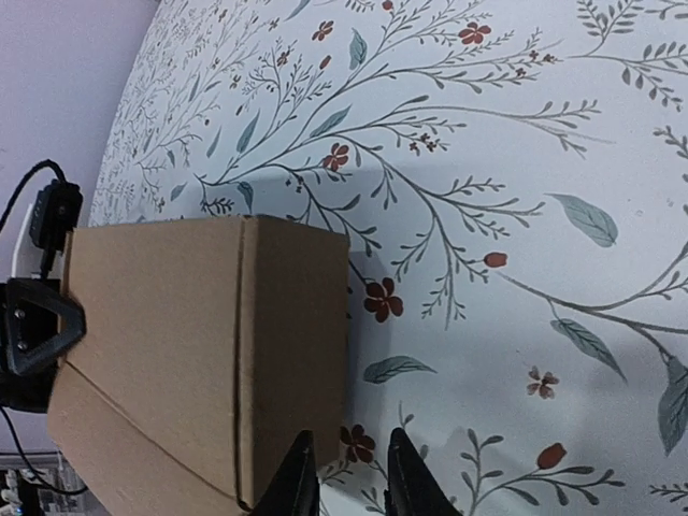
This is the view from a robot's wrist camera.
the spot at <355, 345> range from camera (inches): 5.9
distance the spot at <368, 299> to the spot at <106, 334> (inches): 5.0
the spot at <82, 294> distance from lens (inches): 6.8
closest to lens, the spot at <545, 112> or the spot at <368, 299>: spot at <545, 112>
